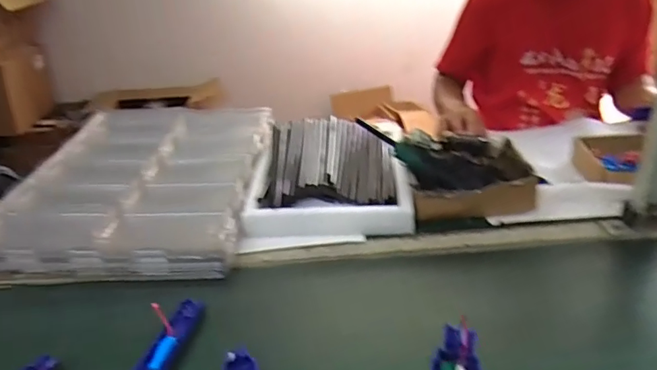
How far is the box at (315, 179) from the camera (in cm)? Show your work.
Opposite edges: (243, 212), (415, 211)
Real size: about 33.0 cm
Size in pixels = sqrt((415 - 243)^2 + (212 - 211)^2) = 172 px
Focal length: about 500 px
Distance from the camera = focal length * real size / size in pixels = 500 * 33.0 / 172 = 95.9 cm
